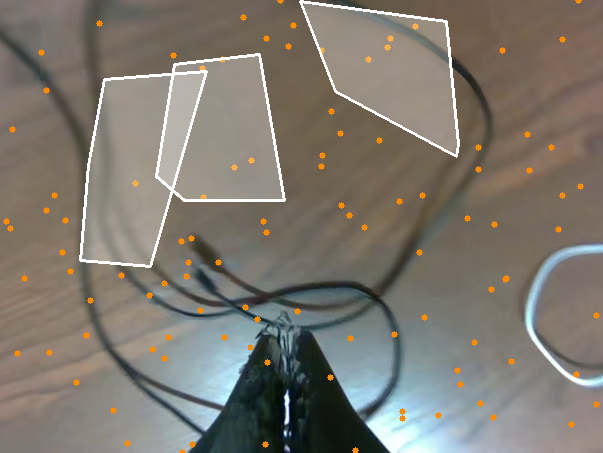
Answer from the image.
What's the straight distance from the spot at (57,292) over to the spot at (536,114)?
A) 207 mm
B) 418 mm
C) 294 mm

B

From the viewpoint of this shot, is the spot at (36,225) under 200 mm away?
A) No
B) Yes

A

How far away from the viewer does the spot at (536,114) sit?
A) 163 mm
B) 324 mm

B

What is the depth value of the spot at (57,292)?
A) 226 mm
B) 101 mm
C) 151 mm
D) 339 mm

D

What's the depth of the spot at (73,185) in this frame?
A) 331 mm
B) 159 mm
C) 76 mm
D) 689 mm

A

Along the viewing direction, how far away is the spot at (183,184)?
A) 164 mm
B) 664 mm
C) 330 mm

C

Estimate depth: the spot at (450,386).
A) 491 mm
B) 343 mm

B

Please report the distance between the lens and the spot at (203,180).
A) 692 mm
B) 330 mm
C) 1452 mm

B

